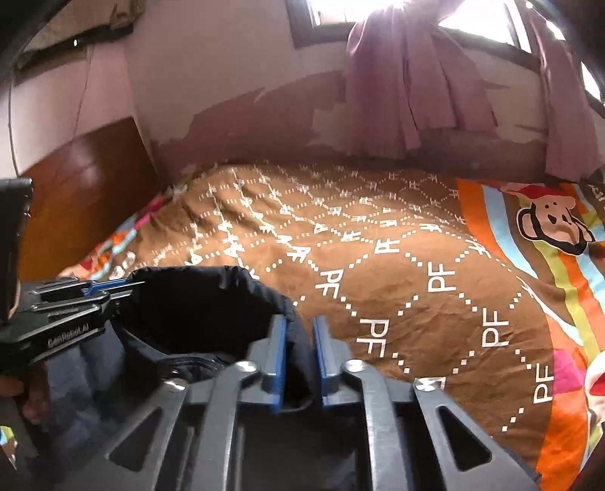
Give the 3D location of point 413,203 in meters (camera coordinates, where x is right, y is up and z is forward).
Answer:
(0.244, 0.128, 0.441)

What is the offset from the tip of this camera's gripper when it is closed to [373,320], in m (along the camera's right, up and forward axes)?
(0.062, -0.013, 0.056)

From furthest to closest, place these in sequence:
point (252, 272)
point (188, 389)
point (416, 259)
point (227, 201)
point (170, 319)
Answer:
point (227, 201), point (252, 272), point (416, 259), point (170, 319), point (188, 389)

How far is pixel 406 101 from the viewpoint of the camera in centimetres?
46.5

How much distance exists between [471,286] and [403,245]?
84 mm

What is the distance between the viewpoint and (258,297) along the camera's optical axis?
155mm

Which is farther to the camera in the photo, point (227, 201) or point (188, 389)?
point (227, 201)

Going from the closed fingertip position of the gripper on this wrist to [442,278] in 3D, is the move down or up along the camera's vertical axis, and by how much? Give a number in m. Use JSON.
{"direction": "up", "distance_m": 0.023}

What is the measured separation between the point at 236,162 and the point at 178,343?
28.28 inches

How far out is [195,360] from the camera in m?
0.159

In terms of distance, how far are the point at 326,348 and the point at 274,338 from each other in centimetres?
2.3

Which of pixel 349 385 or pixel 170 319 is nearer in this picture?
pixel 349 385

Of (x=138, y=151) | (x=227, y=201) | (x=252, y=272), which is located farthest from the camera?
(x=138, y=151)

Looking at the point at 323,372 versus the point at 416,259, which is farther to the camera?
the point at 416,259

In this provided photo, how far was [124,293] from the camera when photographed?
16.4 centimetres

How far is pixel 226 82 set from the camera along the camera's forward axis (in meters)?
0.658

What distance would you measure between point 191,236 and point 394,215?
412 mm

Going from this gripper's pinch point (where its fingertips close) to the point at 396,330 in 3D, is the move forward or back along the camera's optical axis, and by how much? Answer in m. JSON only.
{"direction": "forward", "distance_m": 0.042}

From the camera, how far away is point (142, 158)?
872 millimetres

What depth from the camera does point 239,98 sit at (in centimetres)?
69.7

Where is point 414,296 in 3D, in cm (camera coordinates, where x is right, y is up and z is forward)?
(9.9, -2.9, 18.0)

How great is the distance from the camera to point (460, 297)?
15.8 cm

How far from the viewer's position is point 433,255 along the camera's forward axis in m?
0.197

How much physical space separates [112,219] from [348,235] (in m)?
1.020

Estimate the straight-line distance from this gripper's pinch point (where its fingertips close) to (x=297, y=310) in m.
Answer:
0.091

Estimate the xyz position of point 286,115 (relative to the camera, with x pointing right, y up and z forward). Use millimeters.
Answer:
(-46, 525, 704)

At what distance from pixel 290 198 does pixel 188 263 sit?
289 millimetres
